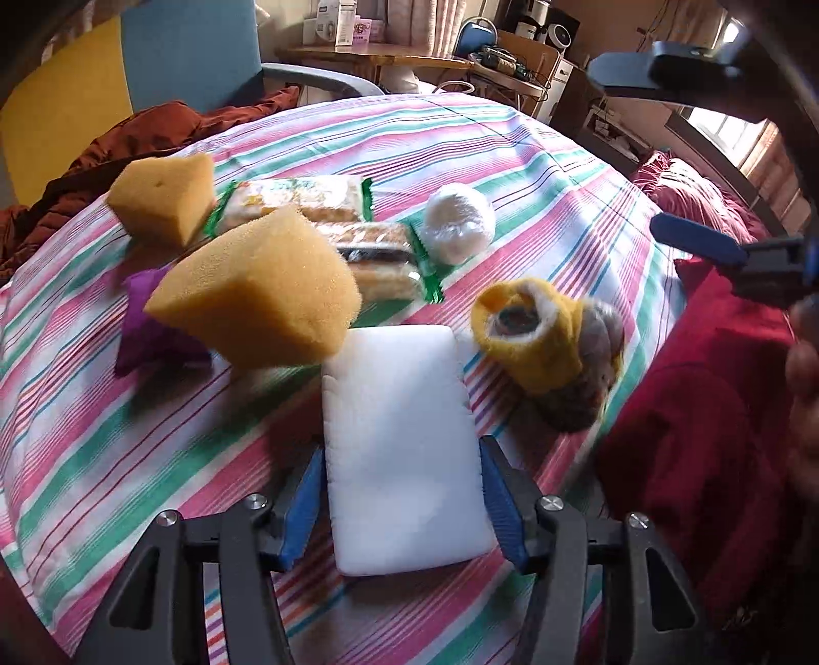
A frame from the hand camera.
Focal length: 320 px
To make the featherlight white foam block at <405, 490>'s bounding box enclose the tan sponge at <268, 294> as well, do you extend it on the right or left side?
left
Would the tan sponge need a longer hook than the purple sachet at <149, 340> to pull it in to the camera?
no
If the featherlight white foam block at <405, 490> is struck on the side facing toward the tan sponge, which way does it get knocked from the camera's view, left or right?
right
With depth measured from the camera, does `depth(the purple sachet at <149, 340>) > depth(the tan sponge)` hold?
yes
